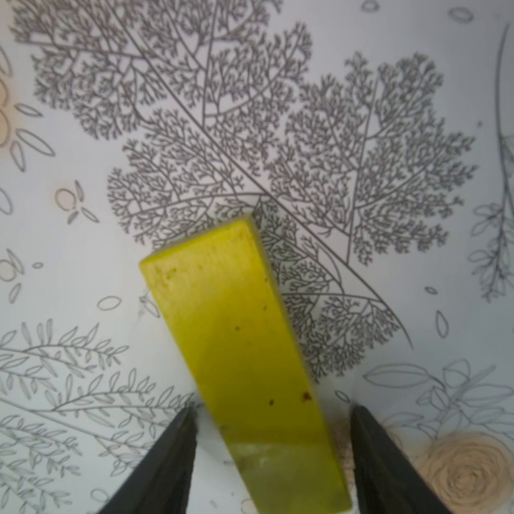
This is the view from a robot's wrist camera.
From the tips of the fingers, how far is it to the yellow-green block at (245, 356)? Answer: Estimated at 35 millimetres.
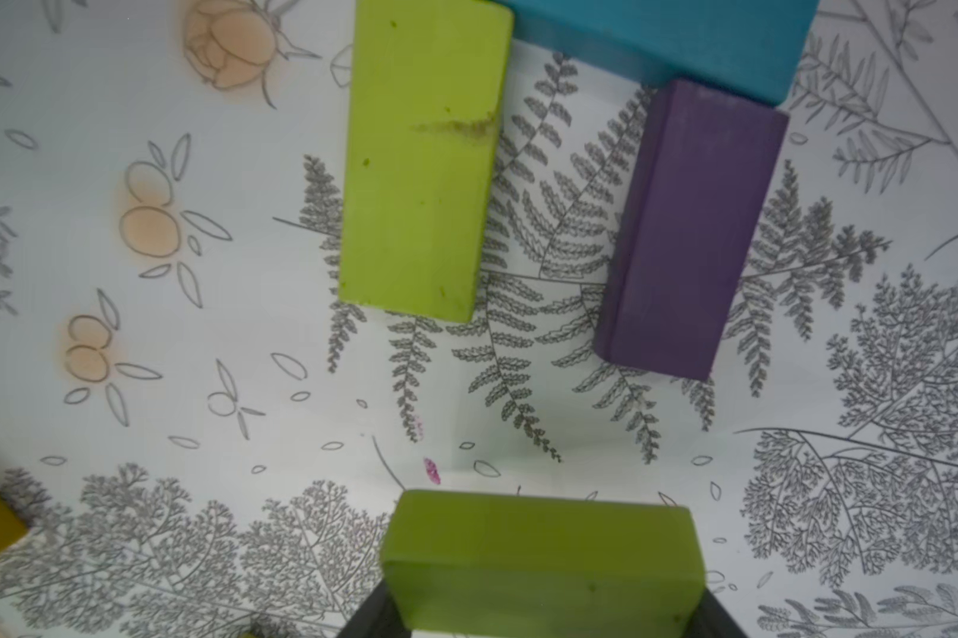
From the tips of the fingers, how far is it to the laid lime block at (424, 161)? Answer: Estimated at 93 millimetres.
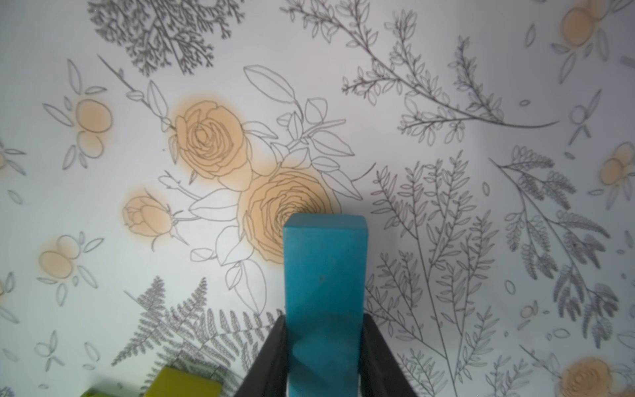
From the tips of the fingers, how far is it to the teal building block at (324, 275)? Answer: Estimated at 32 millimetres.
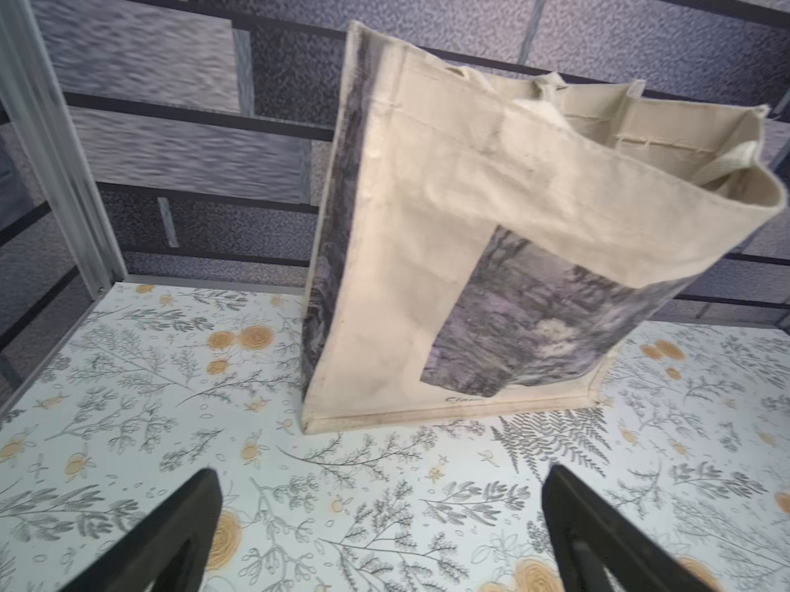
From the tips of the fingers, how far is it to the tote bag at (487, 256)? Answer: Estimated at 147 millimetres.
